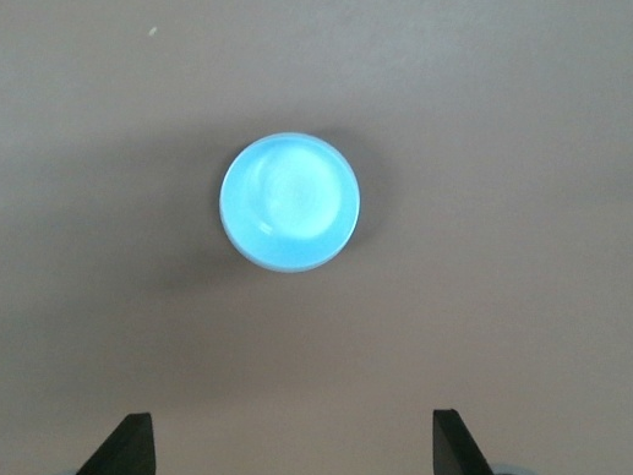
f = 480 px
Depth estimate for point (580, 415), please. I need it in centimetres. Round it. 53 cm or so.
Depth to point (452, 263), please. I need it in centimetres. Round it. It's 47 cm away.
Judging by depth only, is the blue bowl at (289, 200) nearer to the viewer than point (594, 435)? yes
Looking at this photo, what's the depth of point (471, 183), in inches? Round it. Close to 18 in.
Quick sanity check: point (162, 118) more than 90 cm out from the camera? no
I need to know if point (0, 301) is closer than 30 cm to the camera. no
